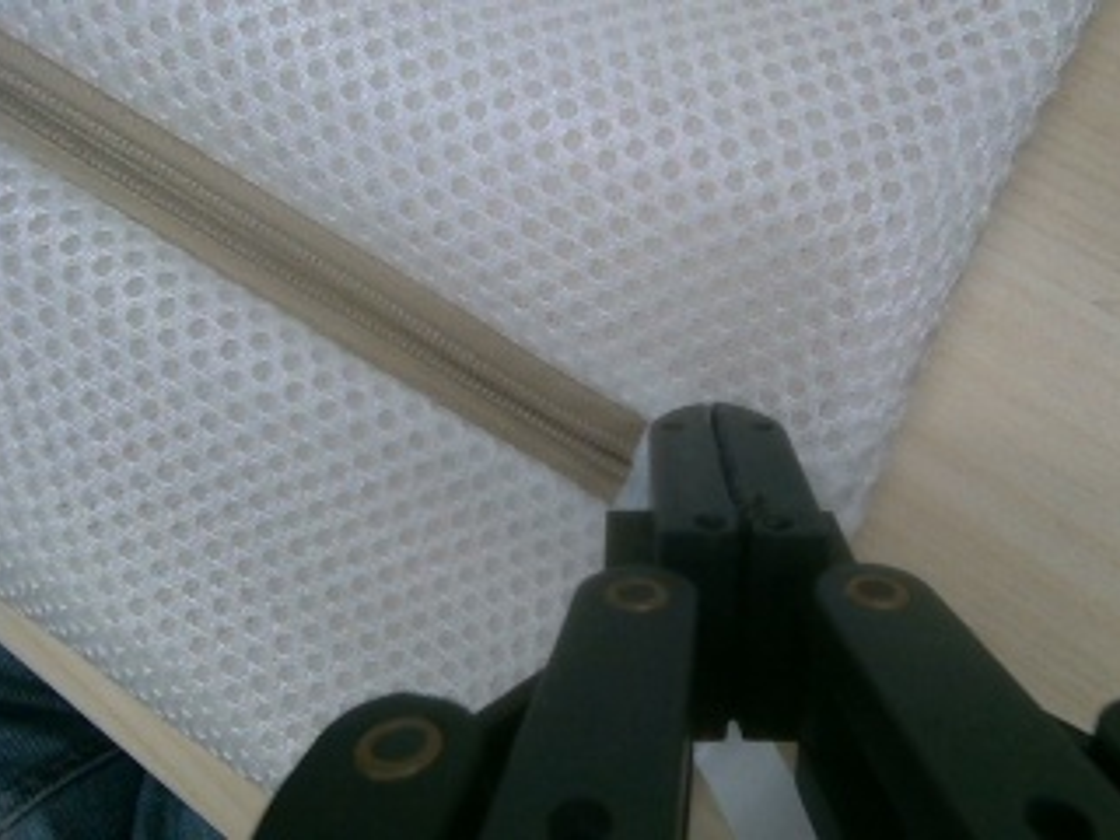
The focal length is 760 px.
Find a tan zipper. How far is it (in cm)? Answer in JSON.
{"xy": [92, 138], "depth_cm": 13.7}
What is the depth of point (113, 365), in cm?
13.1
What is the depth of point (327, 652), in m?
0.126
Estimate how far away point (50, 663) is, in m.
0.139
